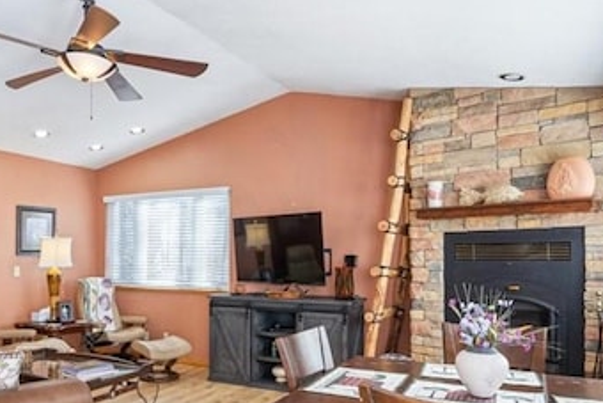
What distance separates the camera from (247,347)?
5196 millimetres

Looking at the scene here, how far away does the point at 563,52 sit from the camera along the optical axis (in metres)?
3.50

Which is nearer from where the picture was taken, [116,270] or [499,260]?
[499,260]

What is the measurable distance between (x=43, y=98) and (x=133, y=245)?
2419 millimetres

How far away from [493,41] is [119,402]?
12.9ft

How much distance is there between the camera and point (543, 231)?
4187mm

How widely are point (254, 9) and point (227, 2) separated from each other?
0.55 ft

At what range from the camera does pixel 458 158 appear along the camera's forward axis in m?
4.58

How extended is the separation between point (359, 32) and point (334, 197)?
2.19m

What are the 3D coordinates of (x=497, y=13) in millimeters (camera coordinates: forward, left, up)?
(3015, -969, 936)

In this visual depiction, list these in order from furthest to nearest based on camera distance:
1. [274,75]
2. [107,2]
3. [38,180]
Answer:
1. [38,180]
2. [274,75]
3. [107,2]

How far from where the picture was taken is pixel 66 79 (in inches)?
169

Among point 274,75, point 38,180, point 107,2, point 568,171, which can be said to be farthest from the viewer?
point 38,180

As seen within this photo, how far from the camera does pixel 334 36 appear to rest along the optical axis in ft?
12.0

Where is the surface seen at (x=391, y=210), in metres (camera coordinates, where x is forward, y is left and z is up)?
(4.85, -0.75, -0.10)

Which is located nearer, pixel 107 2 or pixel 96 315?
pixel 107 2

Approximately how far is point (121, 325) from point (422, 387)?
15.2ft

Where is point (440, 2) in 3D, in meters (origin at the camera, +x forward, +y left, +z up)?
(2.94, -0.67, 0.98)

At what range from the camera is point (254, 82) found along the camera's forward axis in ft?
17.2

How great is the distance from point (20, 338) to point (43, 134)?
2.06m

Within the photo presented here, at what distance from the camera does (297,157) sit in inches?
224

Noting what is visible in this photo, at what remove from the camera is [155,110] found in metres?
5.36

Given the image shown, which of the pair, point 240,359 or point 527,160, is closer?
point 527,160
